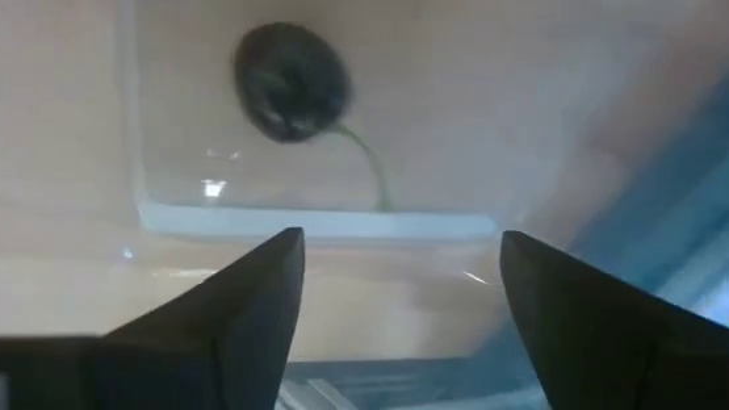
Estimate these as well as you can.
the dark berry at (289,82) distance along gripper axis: 1.5 cm.
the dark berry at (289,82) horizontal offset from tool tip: Left 3.1 cm.
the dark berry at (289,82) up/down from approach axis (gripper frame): Up 3.9 cm.
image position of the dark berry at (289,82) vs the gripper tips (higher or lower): Higher.
